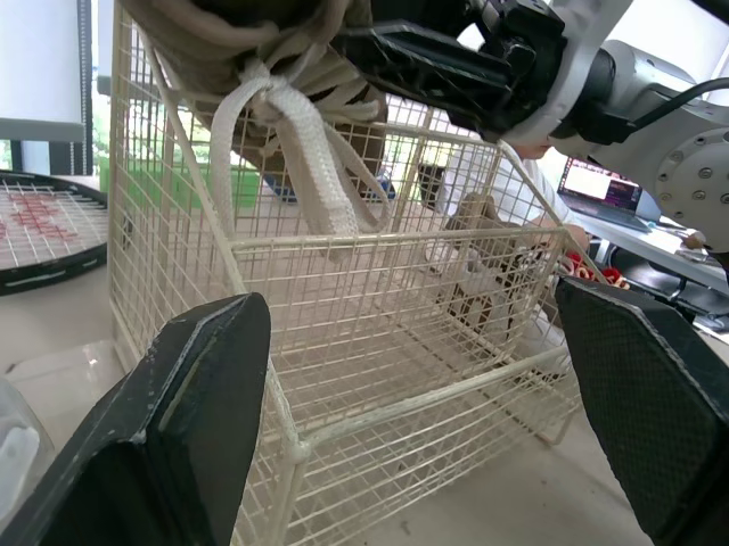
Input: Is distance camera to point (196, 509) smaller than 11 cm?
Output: Yes
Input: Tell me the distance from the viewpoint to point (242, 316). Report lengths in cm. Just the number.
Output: 8.2
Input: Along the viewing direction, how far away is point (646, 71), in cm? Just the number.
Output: 21.2
